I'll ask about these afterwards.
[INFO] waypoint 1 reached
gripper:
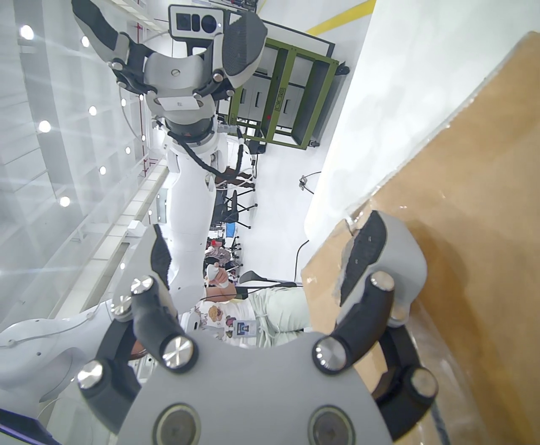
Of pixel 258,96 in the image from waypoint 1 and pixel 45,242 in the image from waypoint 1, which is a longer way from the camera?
That's pixel 45,242 in the image from waypoint 1.
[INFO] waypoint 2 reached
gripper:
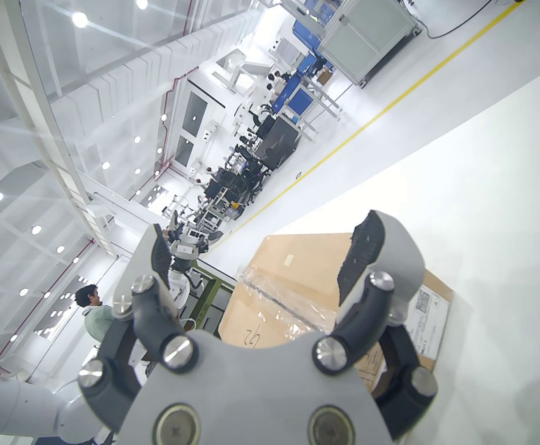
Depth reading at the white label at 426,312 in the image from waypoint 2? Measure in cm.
Roughly 22 cm from the viewpoint.
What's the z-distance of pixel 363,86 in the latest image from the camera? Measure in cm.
Close to 292 cm.
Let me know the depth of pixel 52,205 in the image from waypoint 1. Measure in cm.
370 cm from the camera.
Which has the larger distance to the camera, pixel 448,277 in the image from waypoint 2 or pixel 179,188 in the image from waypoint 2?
It's pixel 179,188 in the image from waypoint 2.
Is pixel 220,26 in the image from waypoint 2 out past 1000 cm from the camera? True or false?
False.
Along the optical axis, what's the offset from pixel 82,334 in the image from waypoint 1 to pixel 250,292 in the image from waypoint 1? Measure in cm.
About 67 cm further away.
